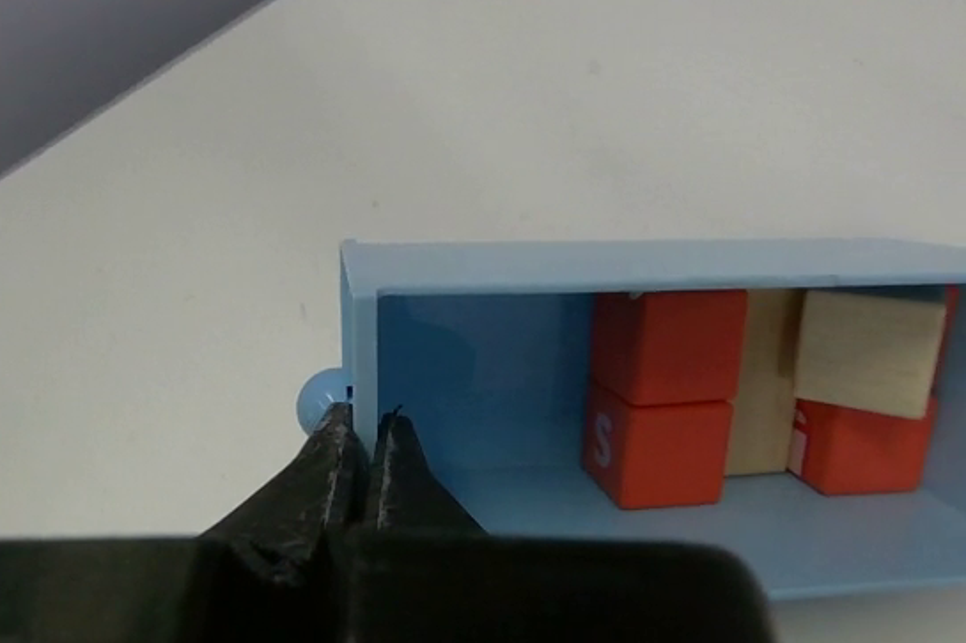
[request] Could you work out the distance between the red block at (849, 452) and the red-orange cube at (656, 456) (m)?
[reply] Approximately 0.05 metres.
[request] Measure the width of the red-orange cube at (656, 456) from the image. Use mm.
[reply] Approximately 36 millimetres.
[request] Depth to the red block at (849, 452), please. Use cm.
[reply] Approximately 18 centimetres.
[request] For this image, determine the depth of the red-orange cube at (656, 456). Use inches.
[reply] Approximately 7 inches.
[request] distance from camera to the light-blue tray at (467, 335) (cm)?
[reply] Approximately 19 centimetres.
